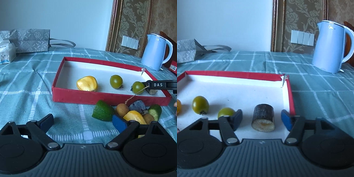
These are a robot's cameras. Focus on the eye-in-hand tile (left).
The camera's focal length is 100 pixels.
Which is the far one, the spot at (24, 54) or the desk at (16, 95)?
The spot at (24, 54).
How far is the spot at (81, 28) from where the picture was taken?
68.2 centimeters.
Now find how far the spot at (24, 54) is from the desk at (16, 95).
34.2 centimeters.
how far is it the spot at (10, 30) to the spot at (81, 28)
50.9 centimeters.
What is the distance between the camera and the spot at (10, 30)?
34.3 centimeters.
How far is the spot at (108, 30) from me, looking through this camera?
68.2 centimeters.
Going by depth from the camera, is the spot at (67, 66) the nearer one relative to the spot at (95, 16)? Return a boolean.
True
